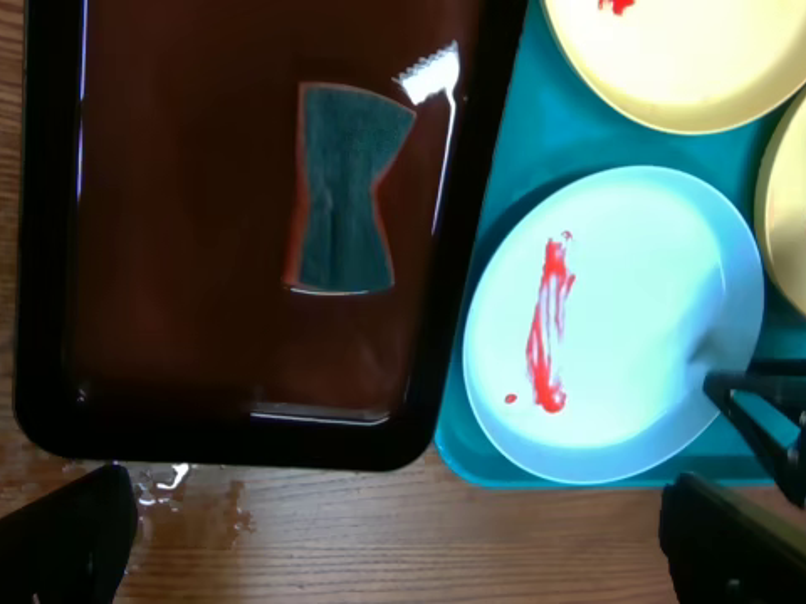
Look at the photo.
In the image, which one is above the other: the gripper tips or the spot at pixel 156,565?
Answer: the gripper tips
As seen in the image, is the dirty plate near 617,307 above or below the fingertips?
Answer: above
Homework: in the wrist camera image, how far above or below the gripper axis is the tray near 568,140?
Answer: up 23 mm
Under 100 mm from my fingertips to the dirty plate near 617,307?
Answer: no
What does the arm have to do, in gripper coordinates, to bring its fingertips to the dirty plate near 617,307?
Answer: right 126 mm, down 71 mm, forward 216 mm
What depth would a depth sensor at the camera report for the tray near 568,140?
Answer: 289 mm
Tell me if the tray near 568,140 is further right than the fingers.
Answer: yes
